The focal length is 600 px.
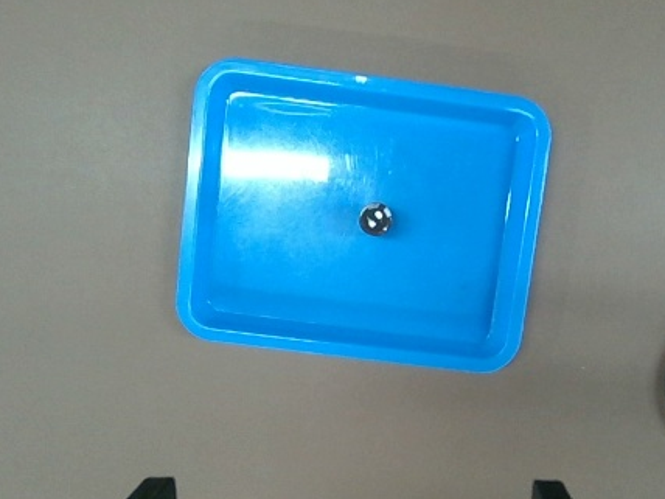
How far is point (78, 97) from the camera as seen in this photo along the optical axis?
0.609m

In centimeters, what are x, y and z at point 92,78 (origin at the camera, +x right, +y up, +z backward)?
(-22.7, 16.2, -60.7)

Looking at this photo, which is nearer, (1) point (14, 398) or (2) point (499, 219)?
(2) point (499, 219)

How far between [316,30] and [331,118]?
0.277ft

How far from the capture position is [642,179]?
0.580 meters

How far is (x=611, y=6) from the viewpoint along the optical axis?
573 mm

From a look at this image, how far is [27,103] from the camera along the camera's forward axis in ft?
2.009

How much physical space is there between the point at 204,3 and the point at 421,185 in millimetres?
269

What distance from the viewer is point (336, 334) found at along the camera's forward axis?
1.946 ft

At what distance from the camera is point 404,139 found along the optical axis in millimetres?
592

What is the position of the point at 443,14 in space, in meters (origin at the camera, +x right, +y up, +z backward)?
(0.108, 0.225, -0.584)

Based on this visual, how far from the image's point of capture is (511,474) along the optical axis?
60.3 cm

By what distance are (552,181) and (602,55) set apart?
13.1 centimetres

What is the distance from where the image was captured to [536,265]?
1.937 ft

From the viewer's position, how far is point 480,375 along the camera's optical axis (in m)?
0.600

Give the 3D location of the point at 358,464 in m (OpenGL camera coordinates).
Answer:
(0.027, -0.222, -0.612)

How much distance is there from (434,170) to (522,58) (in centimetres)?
13.8

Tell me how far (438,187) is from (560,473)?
325mm

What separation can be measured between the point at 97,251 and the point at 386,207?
0.290m

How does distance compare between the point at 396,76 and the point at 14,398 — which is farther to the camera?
the point at 14,398

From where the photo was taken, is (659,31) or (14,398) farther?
(14,398)
